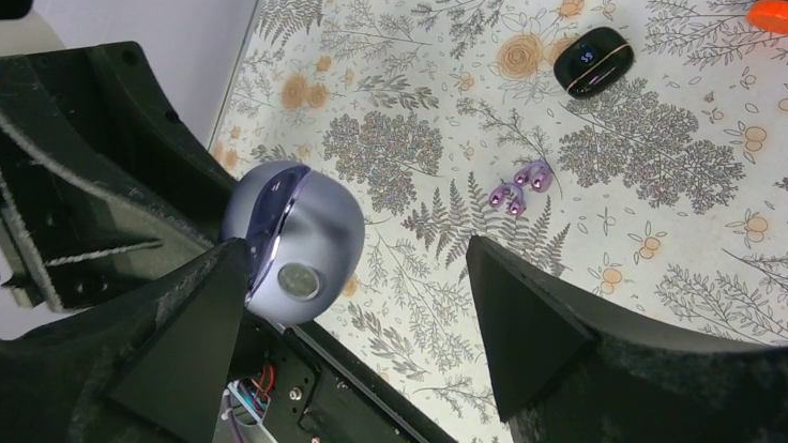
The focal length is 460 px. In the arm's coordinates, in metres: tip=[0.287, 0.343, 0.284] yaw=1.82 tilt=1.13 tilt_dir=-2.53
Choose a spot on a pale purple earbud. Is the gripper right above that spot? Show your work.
Pale purple earbud: pixel (536, 172)
Spot straight below the gripper: (574, 249)
Offset right in the image: about -0.022 m
Offset up in the image: about 0.063 m
Image right, in the arm's axes = (cos(yaw), sin(yaw)) = (cos(1.82), sin(1.82)) = (-0.247, 0.969)
Image up, in the arm's axes = (-sin(yaw), cos(yaw)) = (-0.969, -0.247)
Move = offset right * image right + offset up * image up = -0.022 * (-0.247, 0.969) + 0.063 * (-0.969, -0.247) = (-0.056, -0.037) m
Target = tip + move = (0.287, 0.343) + (-0.056, -0.037) = (0.231, 0.306) m
Distance to move = sqrt((-0.056)^2 + (-0.037)^2) = 0.067 m
Lined up (within 0.02 m)? 0.067 >= 0.02, so no
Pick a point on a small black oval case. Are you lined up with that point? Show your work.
Small black oval case: pixel (593, 62)
Spot straight below the gripper: (574, 249)
Offset right in the image: about 0.028 m
Offset up in the image: about 0.140 m
Image right, in the arm's axes = (cos(yaw), sin(yaw)) = (cos(1.82), sin(1.82)) = (-0.247, 0.969)
Image up, in the arm's axes = (-sin(yaw), cos(yaw)) = (-0.969, -0.247)
Move = offset right * image right + offset up * image up = 0.028 * (-0.247, 0.969) + 0.140 * (-0.969, -0.247) = (-0.143, -0.007) m
Target = tip + move = (0.287, 0.343) + (-0.143, -0.007) = (0.144, 0.336) m
Distance to move = sqrt((-0.143)^2 + (-0.007)^2) = 0.143 m
Lined up (within 0.02 m)? 0.143 >= 0.02, so no
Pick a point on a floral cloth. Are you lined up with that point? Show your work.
Floral cloth: pixel (397, 90)
Spot straight below the gripper: (574, 249)
Offset right in the image: about -0.161 m
Offset up in the image: about 0.167 m
Image right, in the arm's axes = (cos(yaw), sin(yaw)) = (cos(1.82), sin(1.82)) = (-0.247, 0.969)
Image up, in the arm's axes = (-sin(yaw), cos(yaw)) = (-0.969, -0.247)
Move = offset right * image right + offset up * image up = -0.161 * (-0.247, 0.969) + 0.167 * (-0.969, -0.247) = (-0.122, -0.197) m
Target = tip + move = (0.287, 0.343) + (-0.122, -0.197) = (0.165, 0.146) m
Distance to move = sqrt((-0.122)^2 + (-0.197)^2) = 0.232 m
Lined up (within 0.02 m)? 0.232 >= 0.02, so no
